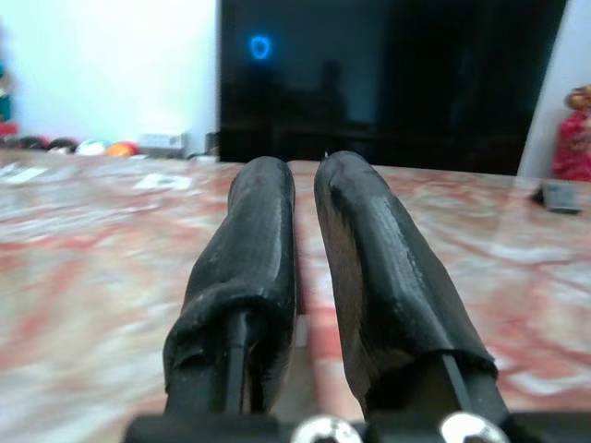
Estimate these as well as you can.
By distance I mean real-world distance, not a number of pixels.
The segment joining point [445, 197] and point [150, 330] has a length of 26.0 inches.
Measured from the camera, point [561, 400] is 10.7 inches away.
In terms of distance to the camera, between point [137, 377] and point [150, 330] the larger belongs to point [150, 330].
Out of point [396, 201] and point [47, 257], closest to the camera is point [396, 201].
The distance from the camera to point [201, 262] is 3.0 inches.
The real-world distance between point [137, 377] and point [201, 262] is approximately 9.6 inches.
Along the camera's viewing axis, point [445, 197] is 30.8 inches out.
